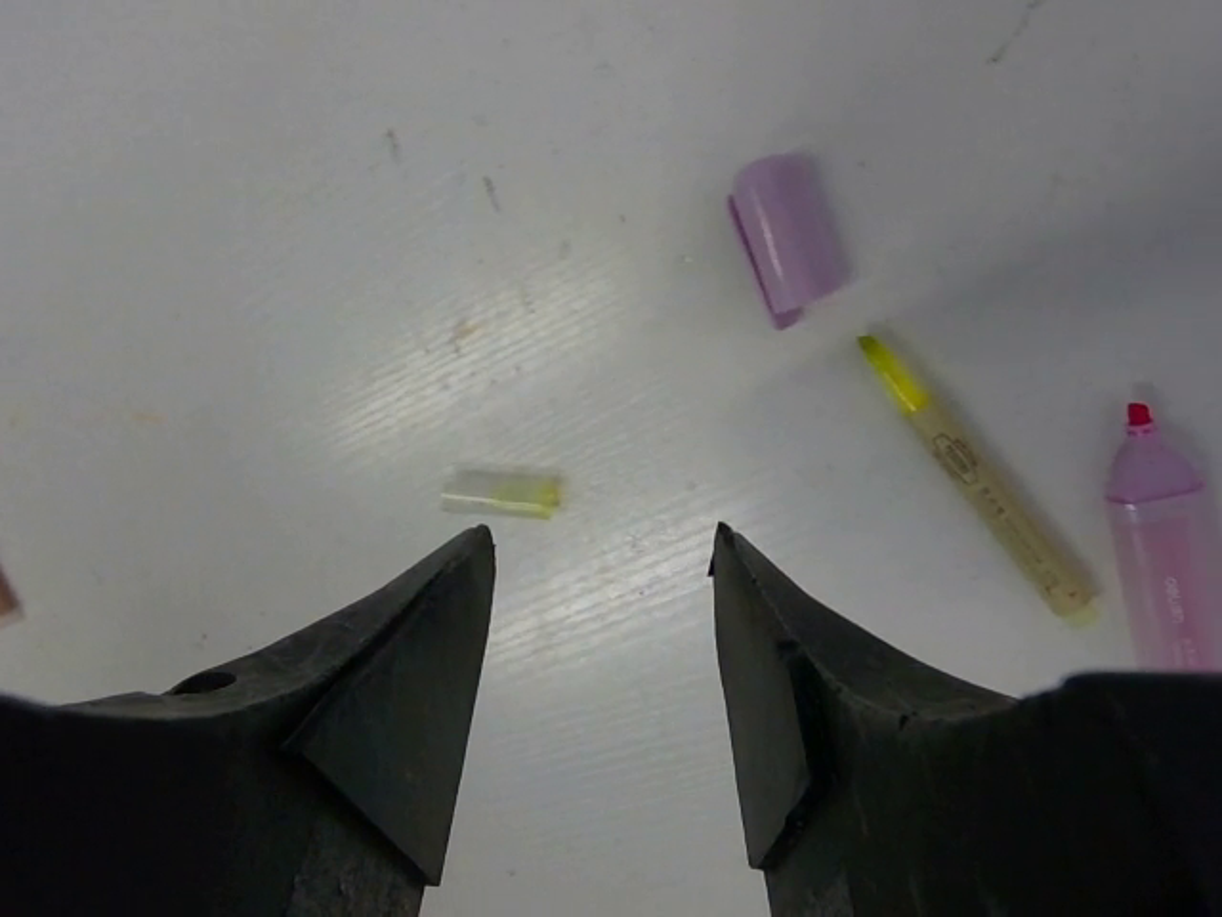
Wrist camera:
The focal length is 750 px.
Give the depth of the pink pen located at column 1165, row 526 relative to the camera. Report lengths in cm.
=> 20.0 cm.
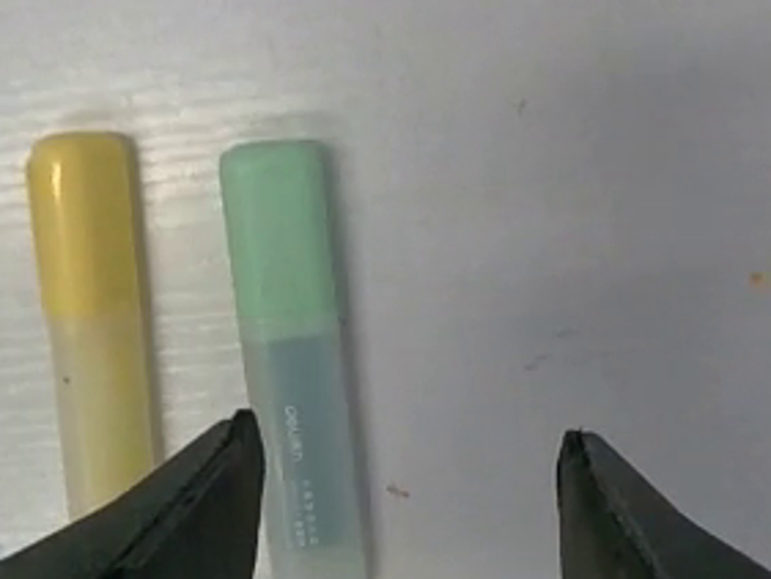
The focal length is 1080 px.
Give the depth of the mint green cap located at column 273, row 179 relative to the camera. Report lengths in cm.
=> 25.6 cm.
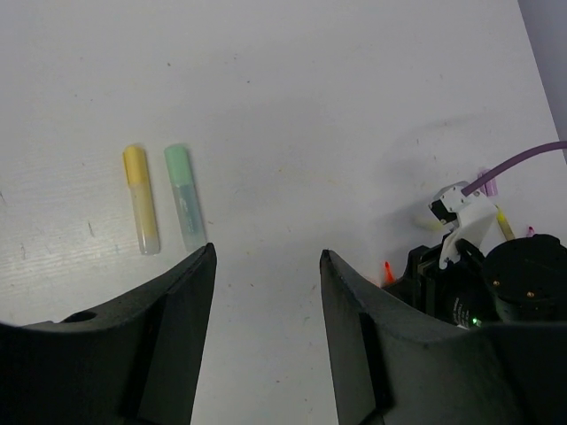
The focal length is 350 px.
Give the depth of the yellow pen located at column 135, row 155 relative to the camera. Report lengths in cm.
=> 37.0 cm.
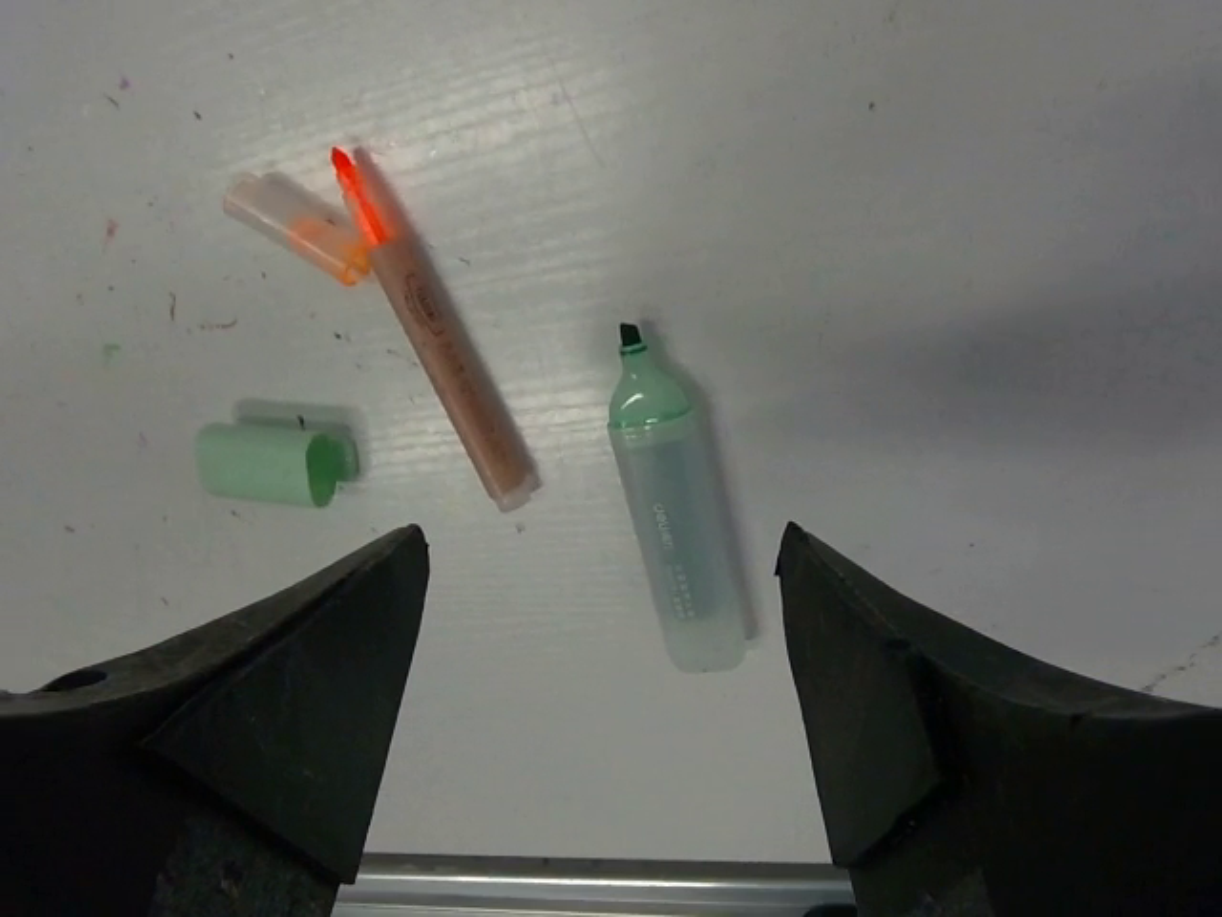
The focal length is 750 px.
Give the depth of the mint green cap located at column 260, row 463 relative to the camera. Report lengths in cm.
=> 22.1 cm.
